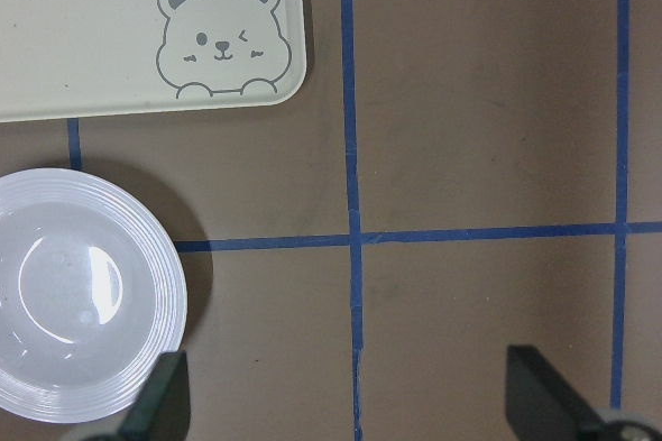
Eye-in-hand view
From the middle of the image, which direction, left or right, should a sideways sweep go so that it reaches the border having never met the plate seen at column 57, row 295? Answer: Right.
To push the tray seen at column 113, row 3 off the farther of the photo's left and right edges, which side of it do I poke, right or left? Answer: Left.
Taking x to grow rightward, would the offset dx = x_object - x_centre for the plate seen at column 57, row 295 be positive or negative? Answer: Negative.
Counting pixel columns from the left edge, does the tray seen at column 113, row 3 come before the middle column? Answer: Yes.
